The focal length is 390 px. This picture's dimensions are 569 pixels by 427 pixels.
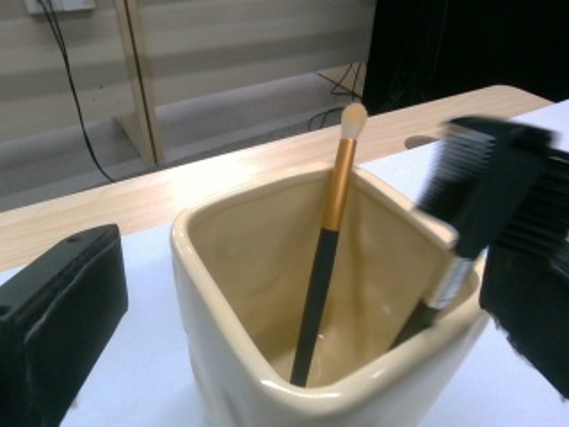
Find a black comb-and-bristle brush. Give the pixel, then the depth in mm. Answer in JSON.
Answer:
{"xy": [500, 187], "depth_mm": 68}

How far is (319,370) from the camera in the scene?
0.660ft

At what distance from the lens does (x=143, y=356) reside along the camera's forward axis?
0.672 feet

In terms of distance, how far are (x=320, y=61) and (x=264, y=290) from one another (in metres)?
1.658

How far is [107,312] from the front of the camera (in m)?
0.082

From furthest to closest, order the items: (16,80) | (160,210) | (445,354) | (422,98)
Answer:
(422,98)
(16,80)
(160,210)
(445,354)

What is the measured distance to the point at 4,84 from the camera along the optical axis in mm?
1045

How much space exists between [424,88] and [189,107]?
98.9 cm

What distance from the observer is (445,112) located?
500 millimetres

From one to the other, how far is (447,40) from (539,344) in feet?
4.778

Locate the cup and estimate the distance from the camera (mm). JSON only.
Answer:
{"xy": [244, 374], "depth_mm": 92}

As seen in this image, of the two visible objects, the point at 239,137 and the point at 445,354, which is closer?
the point at 445,354

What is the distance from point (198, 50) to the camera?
133.6cm

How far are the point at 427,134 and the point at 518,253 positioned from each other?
1.350 feet

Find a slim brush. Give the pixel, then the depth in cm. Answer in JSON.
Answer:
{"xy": [331, 233], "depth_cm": 14.9}

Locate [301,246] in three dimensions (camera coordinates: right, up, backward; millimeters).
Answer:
(7, -15, -176)

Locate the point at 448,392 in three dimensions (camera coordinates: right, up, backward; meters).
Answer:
(0.084, -0.092, -0.202)

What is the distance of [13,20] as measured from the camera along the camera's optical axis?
0.981 meters

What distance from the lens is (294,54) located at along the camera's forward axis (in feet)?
5.173
